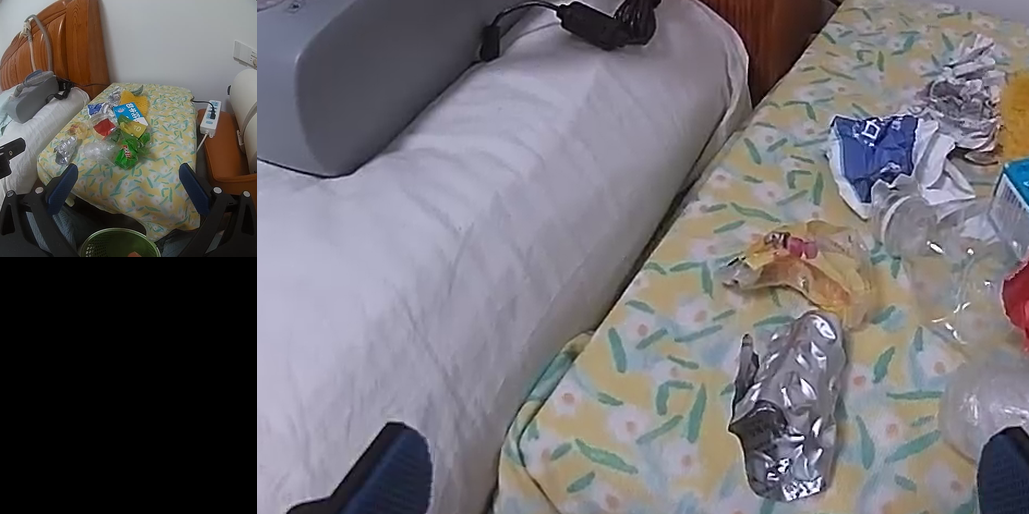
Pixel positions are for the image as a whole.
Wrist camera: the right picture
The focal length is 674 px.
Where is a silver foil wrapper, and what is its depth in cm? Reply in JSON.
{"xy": [789, 407], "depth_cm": 24.1}
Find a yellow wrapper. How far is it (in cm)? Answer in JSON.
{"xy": [801, 260], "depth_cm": 30.9}
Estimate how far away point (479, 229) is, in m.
0.300
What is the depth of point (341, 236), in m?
0.283
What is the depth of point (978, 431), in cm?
23.5
